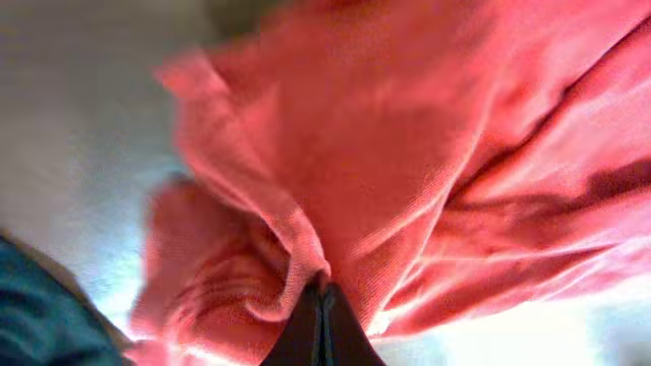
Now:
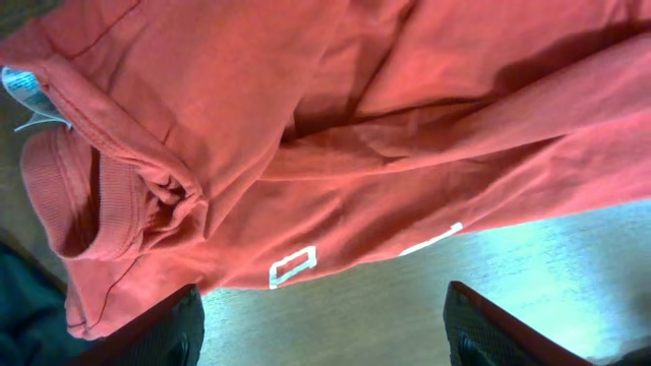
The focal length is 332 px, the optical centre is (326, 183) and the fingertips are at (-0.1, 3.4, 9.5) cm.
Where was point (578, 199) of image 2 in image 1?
[618, 288]
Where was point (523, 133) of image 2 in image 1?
[605, 238]
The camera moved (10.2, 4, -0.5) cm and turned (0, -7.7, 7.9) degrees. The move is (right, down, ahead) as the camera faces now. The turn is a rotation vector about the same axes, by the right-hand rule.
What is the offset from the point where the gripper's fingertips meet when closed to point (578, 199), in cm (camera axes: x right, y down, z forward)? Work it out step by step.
In image 1: (618, 288)
Lens distortion: small
With the camera's turn undone = (618, 288) rotated by (0, 7.7, -7.9) degrees = (723, 253)
Disparity in x = 723 - 578 = 145 px
Pixels from centre = 723 - 326 = 397 px
Depth = (focal length * move right - pixels from centre * move ahead) / disparity = (332 * 10.2 - 397 * (-0.5)) / 145 = (3386.4 - (-198.5)) / 145 = 3584.9 / 145 = 24.7 cm
Right of the camera: about 19.0 cm
Down from the camera: about 1.2 cm
Offset = (right, down, depth) - fingertips = (19.0, 1.2, 24.7) - (-0.1, 3.4, 9.5) = (19.1, -2.2, 15.2) cm
Would the fingertips close on that exact spot? no
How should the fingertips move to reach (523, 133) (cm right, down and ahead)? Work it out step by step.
In image 1: (605, 238)
Lens distortion: small
With the camera's turn undone = (605, 238) rotated by (0, 7.7, -7.9) degrees = (697, 198)
Disparity in x = 697 - 523 = 174 px
Pixels from centre = 697 - 326 = 371 px
Depth = (focal length * move right - pixels from centre * move ahead) / disparity = (332 * 10.2 - 371 * (-0.5)) / 174 = (3386.4 - (-185.5)) / 174 = 3571.9 / 174 = 20.5 cm
Right of the camera: about 12.3 cm
Down from the camera: about -3.1 cm
Offset = (right, down, depth) - fingertips = (12.3, -3.1, 20.5) - (-0.1, 3.4, 9.5) = (12.4, -6.5, 11.0) cm
Would the fingertips close on that exact spot? no
